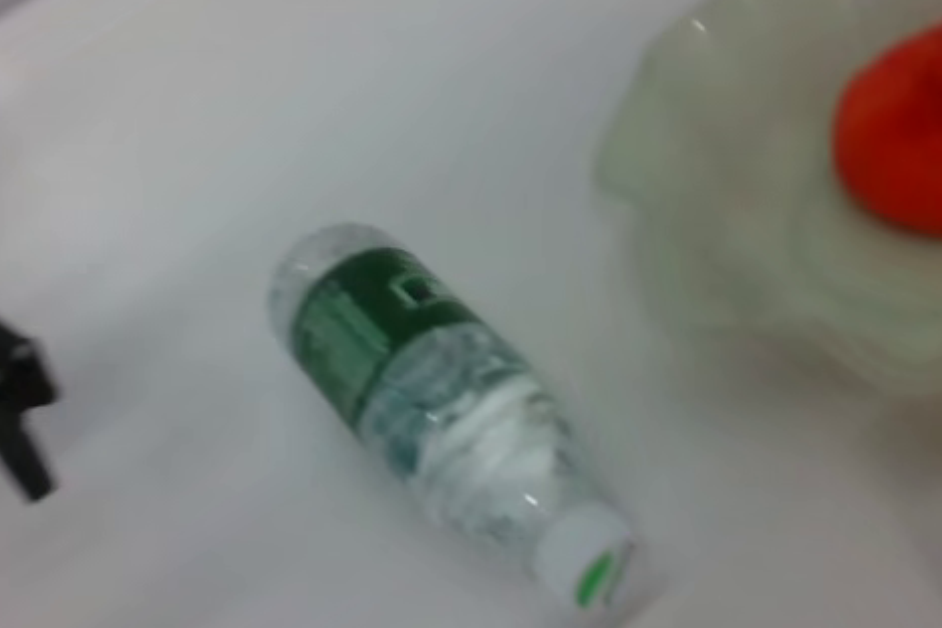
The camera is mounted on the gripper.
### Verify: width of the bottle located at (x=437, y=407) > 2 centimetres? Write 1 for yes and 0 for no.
1

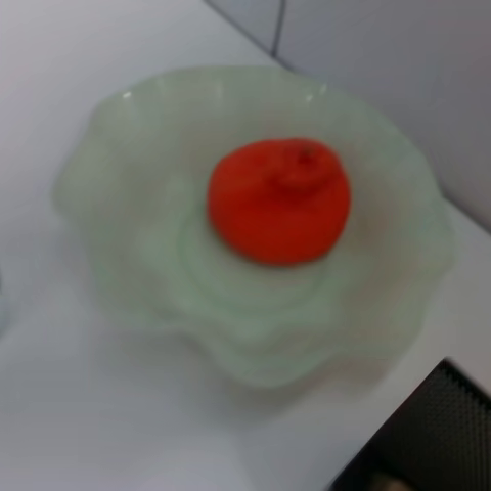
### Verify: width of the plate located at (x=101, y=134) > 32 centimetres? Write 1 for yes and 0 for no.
0

